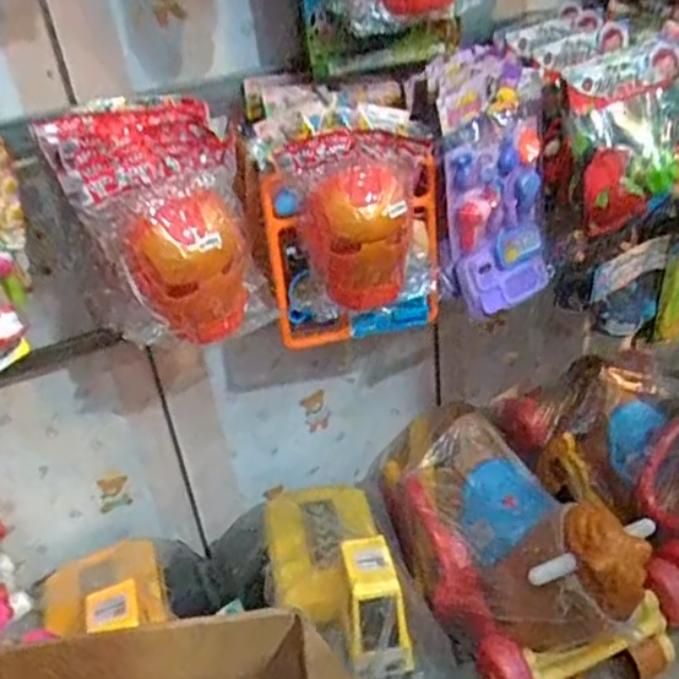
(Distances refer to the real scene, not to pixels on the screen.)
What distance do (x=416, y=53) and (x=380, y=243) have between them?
35.4 cm

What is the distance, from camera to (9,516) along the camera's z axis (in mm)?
1398

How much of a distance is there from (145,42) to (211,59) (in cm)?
10.3

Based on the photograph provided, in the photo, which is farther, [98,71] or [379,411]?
[379,411]

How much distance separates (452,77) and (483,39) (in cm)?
13.3

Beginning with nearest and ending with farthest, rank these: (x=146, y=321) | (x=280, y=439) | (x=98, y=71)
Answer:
(x=146, y=321) < (x=98, y=71) < (x=280, y=439)

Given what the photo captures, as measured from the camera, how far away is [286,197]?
1.017 meters

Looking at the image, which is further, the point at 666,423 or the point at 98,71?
the point at 666,423

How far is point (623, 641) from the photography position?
1269 mm

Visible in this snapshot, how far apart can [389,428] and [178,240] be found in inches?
35.58

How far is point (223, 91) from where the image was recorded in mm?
1162

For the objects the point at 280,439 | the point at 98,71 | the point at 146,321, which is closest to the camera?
the point at 146,321

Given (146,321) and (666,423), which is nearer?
(146,321)

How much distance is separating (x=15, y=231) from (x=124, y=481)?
0.683 m

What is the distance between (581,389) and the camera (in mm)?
1654

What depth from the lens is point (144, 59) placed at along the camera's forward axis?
1.105 m

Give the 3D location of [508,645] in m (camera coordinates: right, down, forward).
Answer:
(0.300, 0.545, 1.265)

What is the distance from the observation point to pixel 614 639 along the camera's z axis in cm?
126.5

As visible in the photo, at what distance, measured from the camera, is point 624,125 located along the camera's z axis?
3.559ft

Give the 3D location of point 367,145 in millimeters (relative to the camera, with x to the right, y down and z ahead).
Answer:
(39, -272, 995)

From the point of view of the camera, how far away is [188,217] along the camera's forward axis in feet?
2.953

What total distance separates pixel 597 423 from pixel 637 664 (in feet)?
1.669

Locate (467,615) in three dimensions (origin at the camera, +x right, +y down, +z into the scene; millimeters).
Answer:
(236, 509, 1307)
